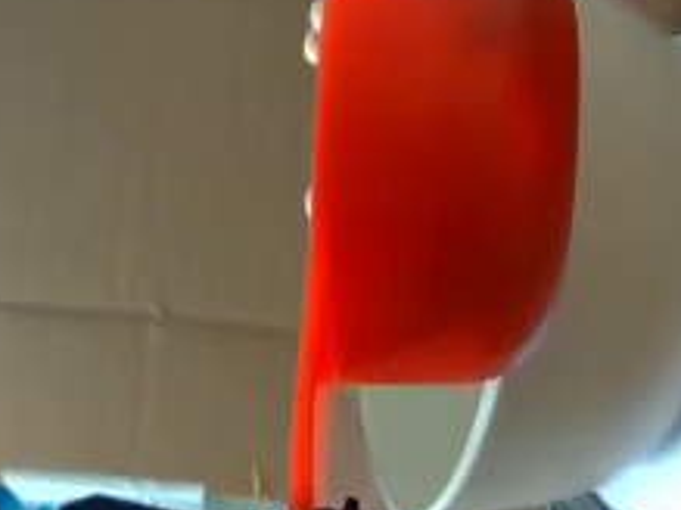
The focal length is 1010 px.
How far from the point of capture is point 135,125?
1042 millimetres

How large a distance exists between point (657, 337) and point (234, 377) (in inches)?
36.01

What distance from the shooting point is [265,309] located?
3.644 feet

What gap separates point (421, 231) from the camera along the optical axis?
9.8cm

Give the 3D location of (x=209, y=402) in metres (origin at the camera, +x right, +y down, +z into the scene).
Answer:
(-0.148, 0.166, 1.131)

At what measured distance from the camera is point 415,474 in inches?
12.40

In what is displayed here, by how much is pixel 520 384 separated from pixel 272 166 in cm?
85.9

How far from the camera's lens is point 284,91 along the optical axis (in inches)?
41.52

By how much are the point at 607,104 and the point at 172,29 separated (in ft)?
2.77

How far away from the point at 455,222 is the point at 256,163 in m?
0.98

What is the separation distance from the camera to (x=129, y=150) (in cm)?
104.8

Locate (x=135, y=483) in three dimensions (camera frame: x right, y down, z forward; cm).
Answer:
(-23.6, 26.2, 114.4)

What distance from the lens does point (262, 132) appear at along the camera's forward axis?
3.481 ft

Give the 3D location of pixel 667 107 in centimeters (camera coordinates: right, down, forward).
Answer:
(7.8, -3.5, 24.6)

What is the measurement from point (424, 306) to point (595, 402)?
15.5cm

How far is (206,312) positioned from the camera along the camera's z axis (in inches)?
43.43

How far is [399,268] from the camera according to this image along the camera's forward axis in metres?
0.10
